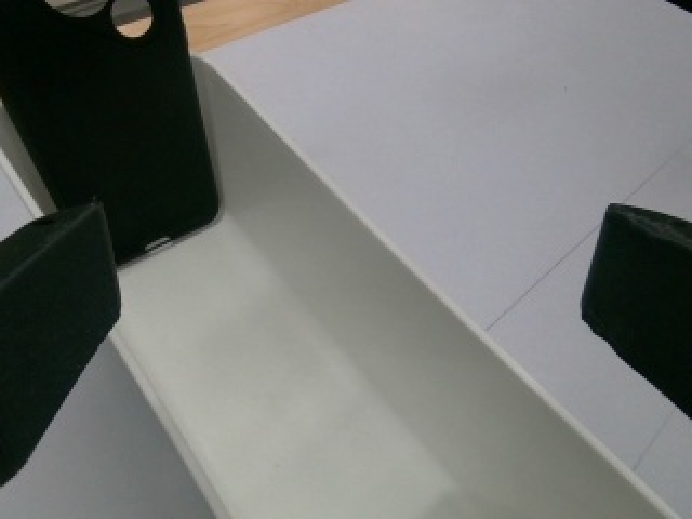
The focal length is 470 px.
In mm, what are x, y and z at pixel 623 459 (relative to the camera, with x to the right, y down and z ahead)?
(135, 97, 234)

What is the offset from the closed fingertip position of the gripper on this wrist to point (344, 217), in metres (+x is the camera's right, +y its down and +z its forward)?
(0.001, -0.011, 0.072)

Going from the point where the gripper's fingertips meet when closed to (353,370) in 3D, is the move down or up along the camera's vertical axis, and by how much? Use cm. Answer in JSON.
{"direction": "down", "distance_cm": 5.9}

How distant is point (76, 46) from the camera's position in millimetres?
178

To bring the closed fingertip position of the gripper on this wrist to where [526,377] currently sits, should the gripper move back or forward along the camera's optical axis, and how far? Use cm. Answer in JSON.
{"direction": "forward", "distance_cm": 3.8}

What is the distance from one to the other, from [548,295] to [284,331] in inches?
6.22

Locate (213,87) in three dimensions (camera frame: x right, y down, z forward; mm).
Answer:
(-62, -80, 216)

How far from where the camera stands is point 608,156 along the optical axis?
1.210 ft

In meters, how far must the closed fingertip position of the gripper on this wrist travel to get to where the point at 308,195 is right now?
0.089

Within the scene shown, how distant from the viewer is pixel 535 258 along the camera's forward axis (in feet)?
0.979

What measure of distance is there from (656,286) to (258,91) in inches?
12.83

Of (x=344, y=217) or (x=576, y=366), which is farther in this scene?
(x=576, y=366)

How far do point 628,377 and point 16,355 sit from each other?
0.935 ft

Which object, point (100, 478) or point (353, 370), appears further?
point (353, 370)

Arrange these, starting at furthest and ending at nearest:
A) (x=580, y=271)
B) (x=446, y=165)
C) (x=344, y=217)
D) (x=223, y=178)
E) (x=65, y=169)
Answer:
(x=446, y=165) → (x=580, y=271) → (x=223, y=178) → (x=65, y=169) → (x=344, y=217)

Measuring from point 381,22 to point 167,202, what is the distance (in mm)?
294

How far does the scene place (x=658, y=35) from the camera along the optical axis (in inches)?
19.38

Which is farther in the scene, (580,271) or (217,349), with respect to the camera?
(580,271)

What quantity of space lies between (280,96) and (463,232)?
17.1 cm

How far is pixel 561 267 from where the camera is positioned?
29.8 cm

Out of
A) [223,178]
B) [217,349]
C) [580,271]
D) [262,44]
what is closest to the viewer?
[217,349]

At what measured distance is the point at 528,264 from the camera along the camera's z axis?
0.295 metres

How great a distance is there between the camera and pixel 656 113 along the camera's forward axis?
412 millimetres

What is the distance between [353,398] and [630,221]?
16.8 cm

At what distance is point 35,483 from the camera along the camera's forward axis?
18.6cm

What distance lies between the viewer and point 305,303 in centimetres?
24.3

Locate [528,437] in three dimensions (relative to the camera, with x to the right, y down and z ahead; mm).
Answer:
(60, 58, 156)
